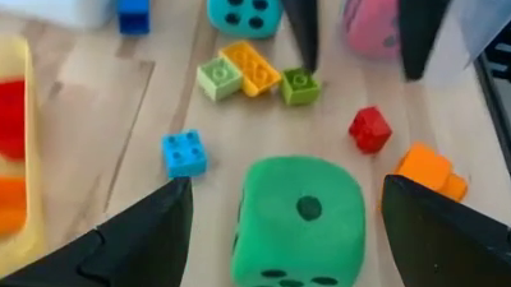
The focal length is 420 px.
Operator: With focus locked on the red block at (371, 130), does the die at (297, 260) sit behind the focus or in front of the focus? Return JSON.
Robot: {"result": "in front of the focus"}
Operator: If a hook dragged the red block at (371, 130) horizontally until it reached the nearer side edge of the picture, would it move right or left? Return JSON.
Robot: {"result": "right"}
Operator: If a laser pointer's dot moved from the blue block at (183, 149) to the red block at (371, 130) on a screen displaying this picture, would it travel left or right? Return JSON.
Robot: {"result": "right"}
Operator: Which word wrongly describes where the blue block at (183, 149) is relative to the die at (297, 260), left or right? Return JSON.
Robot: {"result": "right"}
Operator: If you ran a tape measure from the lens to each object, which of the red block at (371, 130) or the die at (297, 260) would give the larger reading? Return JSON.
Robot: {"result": "the red block"}
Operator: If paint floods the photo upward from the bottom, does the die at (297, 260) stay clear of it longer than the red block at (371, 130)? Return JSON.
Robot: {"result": "no"}
